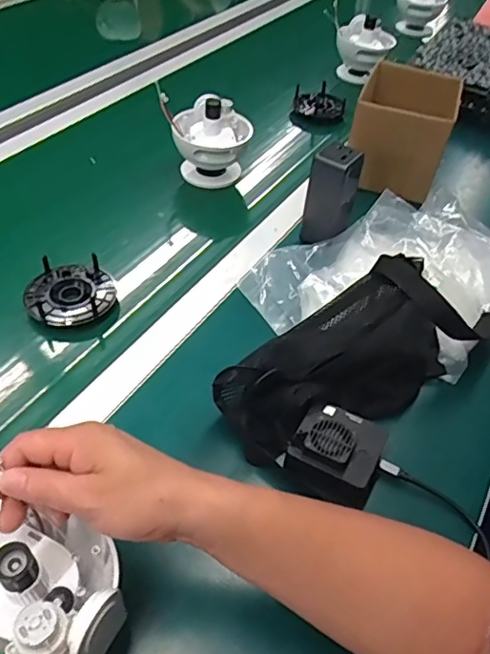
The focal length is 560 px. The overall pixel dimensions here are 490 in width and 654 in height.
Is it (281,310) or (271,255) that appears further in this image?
(271,255)

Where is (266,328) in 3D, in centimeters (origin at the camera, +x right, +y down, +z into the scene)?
(2.5, 0.2, 64.4)

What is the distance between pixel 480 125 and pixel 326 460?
0.737 metres

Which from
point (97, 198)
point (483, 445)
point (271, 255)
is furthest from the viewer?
point (97, 198)

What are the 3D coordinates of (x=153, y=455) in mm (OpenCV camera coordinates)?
(-60, 83, 361)

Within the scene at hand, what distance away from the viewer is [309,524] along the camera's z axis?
355mm

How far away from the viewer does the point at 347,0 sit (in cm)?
158.5

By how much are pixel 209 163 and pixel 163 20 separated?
1.445m

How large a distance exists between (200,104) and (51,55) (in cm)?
84.0

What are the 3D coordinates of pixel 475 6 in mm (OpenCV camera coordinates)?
(581, -809, 1426)

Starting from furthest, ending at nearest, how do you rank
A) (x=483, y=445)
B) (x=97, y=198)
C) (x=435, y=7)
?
(x=435, y=7) → (x=97, y=198) → (x=483, y=445)

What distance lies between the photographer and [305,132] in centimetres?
101.9

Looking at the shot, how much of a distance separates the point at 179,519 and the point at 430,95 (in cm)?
69.8

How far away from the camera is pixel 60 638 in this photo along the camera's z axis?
0.337 meters

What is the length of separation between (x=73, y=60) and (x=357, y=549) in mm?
1450

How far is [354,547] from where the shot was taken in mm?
352

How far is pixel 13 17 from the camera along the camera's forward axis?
53.90 inches

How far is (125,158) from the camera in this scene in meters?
0.861

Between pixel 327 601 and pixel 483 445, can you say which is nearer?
pixel 327 601

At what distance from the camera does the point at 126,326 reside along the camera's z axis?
0.670m

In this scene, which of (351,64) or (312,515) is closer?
(312,515)

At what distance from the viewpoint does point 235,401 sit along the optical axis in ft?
1.728

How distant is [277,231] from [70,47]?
38.53 inches
